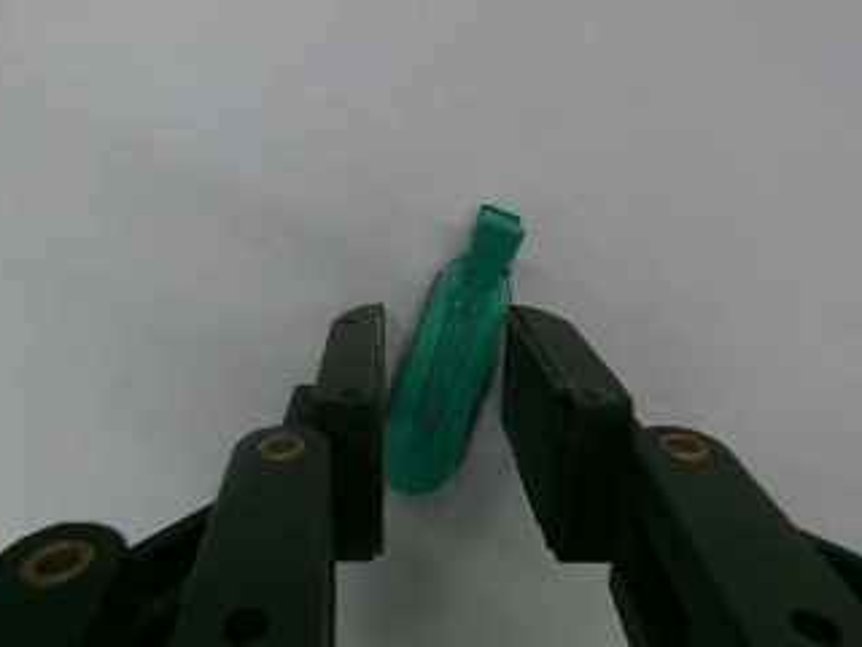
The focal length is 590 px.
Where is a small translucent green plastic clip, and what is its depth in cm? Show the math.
Location: (445, 367)
Edges: (417, 338), (491, 363)
Apparent span = √((491 - 417)² + (363 - 338)²) = 78 px
Real span ≈ 1.2 cm
Depth = focal length × real span / apparent span = 590 × 1.2 / 78 = 9.1 cm
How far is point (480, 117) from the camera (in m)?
0.11
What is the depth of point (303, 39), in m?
0.11
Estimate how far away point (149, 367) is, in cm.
11.3
